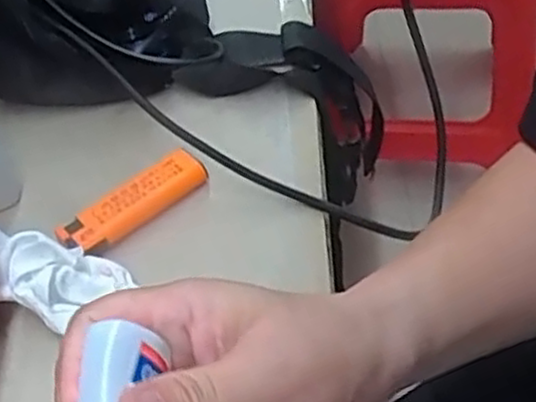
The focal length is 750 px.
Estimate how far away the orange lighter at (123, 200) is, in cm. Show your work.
Opposite edges: (68, 246), (198, 160)
Actual span ≈ 7.9 cm
Apparent span = √((198 - 68)² + (246 - 160)²) = 156 px
Distance from the camera = focal length · actual span / apparent span = 750 · 7.9 / 156 = 38.0 cm
